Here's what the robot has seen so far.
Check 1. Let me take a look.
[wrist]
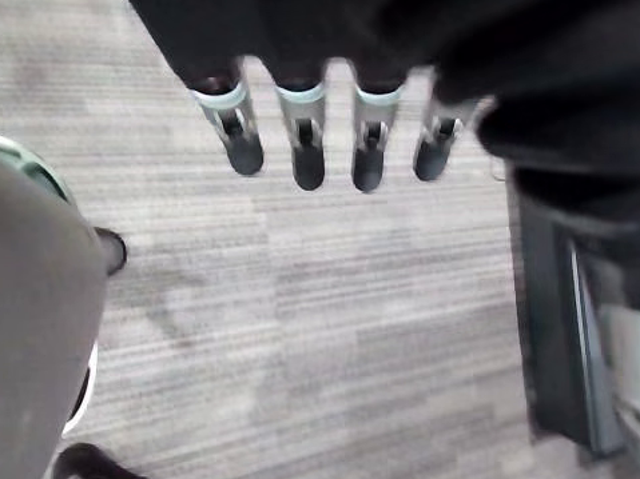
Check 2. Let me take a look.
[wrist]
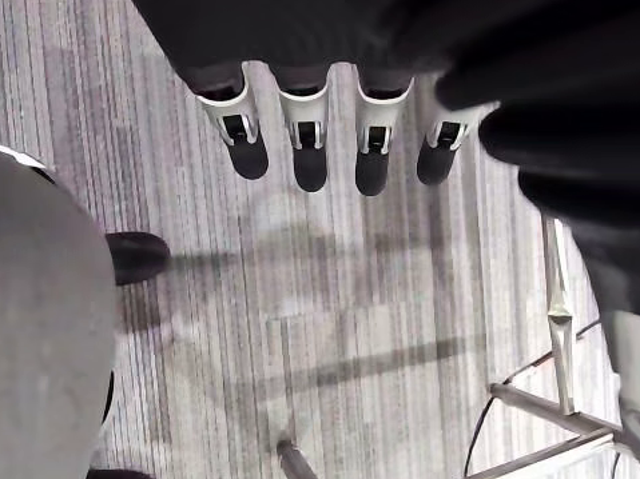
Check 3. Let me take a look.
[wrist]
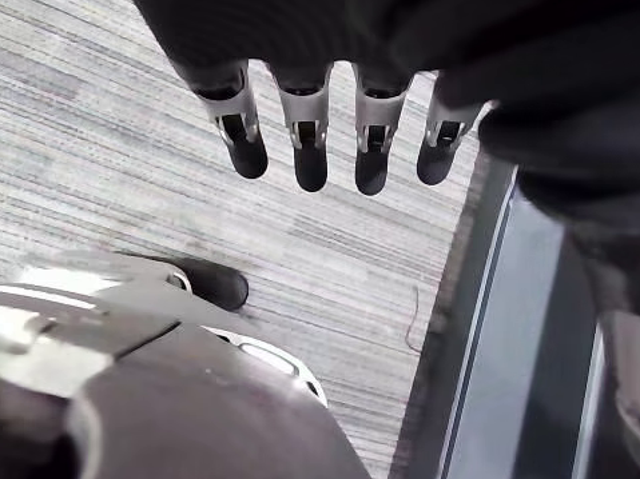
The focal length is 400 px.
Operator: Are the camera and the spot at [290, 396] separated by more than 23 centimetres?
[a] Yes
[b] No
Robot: b
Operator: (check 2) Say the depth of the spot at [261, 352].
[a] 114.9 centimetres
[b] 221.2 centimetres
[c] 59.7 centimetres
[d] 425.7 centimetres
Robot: c
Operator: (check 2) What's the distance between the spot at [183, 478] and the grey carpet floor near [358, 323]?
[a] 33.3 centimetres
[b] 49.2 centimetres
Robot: a
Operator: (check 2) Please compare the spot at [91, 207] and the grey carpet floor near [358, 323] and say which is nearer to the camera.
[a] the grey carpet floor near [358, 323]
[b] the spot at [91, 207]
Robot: b
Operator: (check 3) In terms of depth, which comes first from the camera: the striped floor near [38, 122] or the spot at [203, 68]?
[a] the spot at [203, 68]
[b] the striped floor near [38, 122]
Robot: a
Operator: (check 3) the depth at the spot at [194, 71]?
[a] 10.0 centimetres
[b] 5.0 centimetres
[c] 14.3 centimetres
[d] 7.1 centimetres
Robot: a
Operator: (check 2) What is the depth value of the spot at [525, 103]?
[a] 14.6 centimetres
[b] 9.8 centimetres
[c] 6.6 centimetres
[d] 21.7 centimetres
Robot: c
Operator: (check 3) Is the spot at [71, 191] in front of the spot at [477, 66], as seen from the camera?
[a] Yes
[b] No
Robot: b
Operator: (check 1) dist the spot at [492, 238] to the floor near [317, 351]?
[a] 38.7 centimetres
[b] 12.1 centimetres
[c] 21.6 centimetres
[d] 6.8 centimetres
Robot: a
